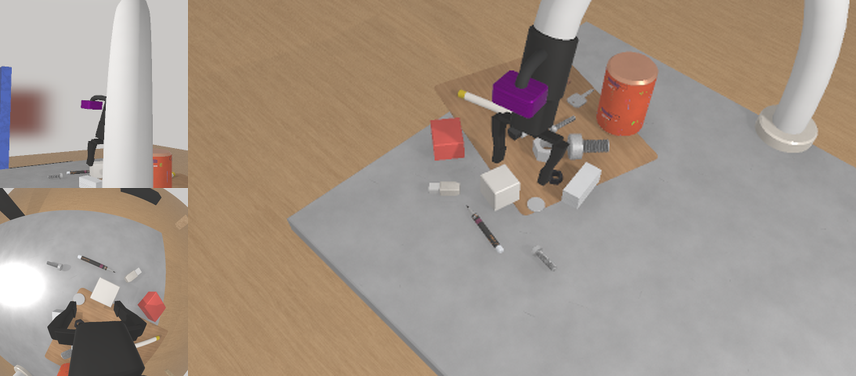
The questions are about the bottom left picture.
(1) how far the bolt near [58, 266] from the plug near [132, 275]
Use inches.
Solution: 6.1
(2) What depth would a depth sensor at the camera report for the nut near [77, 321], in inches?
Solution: 6.7
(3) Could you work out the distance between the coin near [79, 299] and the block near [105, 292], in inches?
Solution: 2.5
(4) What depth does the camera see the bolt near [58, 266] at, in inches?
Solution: 6.9
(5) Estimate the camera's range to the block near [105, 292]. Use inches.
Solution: 5.9
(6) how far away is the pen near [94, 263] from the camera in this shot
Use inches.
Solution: 7.3
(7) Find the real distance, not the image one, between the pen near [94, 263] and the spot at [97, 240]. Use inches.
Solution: 2.4
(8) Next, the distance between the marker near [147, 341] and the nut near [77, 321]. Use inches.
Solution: 7.5
